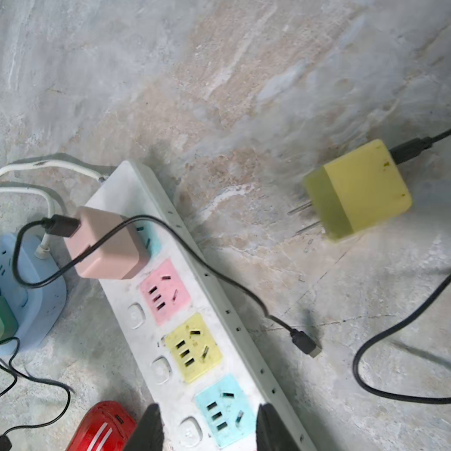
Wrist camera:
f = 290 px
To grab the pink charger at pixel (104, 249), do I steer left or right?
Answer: Left
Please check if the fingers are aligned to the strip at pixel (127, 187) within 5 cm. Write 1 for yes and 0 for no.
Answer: 0
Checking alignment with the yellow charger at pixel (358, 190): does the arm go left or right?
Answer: Right
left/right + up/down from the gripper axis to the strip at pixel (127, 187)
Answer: Left 6.1 cm, up 3.1 cm
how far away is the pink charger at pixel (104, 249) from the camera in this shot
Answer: 17.9 cm
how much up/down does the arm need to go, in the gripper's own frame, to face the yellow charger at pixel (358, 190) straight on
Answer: Up 4.6 cm
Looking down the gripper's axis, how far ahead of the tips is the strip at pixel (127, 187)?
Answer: 16.1 cm
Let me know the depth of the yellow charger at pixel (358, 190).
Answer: 15.9 cm
